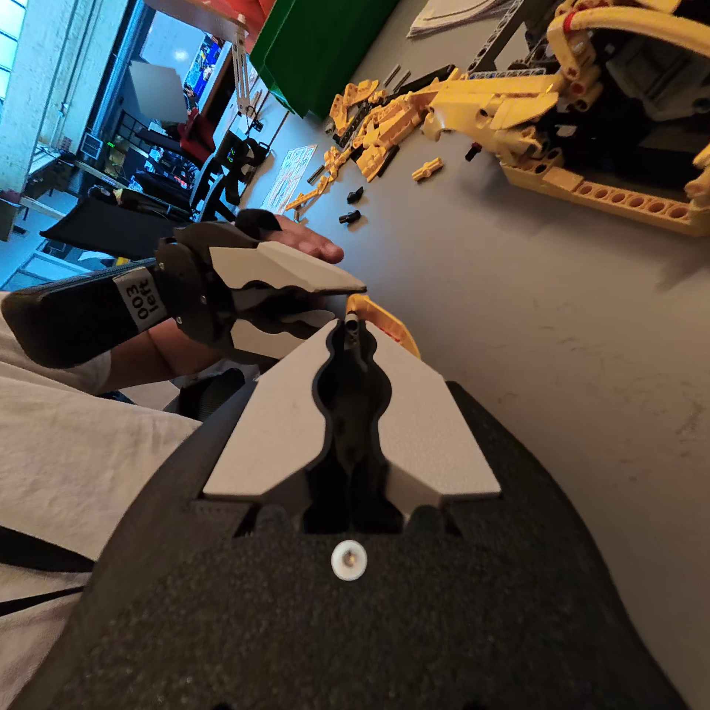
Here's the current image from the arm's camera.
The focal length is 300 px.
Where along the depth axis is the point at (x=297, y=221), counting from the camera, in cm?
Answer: 40.2 cm
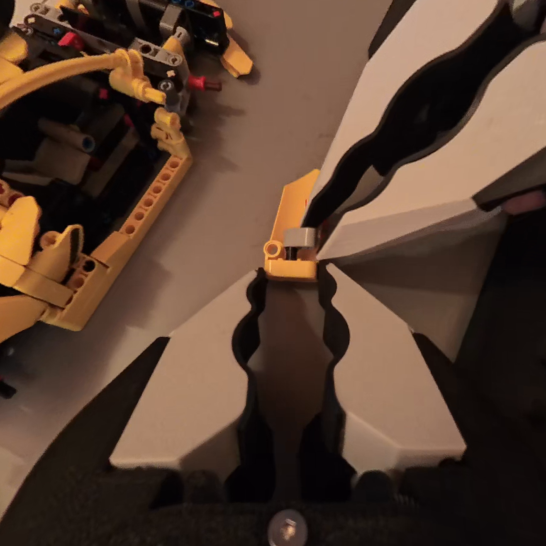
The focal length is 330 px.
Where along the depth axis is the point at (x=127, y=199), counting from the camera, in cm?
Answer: 17.4 cm
